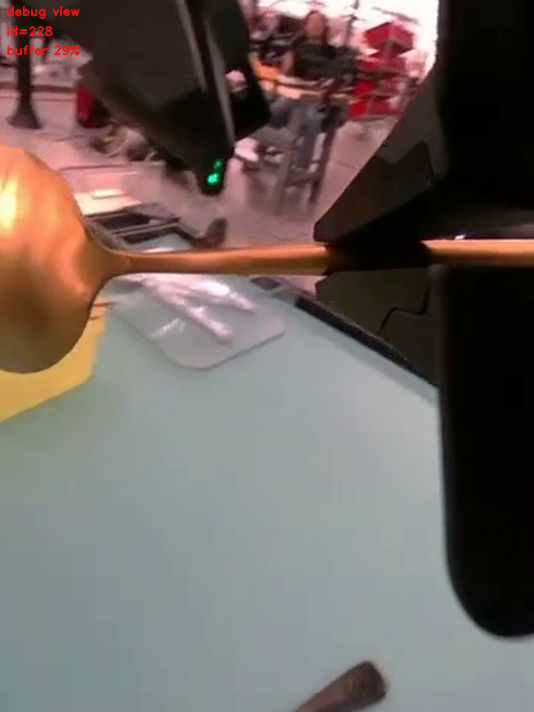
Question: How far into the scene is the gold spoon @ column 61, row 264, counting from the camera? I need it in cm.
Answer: 10.0 centimeters

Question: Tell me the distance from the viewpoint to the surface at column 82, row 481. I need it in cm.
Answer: 31.5 centimeters

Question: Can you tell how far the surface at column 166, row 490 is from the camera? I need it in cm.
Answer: 32.5 centimeters

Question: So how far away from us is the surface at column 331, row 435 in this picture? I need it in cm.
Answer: 40.3 centimeters

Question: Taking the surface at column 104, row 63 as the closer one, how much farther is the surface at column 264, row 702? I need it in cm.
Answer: 12.7 centimeters

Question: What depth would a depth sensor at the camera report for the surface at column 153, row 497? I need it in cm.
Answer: 31.8 centimeters

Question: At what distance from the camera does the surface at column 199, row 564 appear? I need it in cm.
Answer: 28.9 centimeters

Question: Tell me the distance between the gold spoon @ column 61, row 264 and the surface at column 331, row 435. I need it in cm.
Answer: 32.8 centimeters

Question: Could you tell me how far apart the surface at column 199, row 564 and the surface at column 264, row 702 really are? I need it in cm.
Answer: 7.5 centimeters

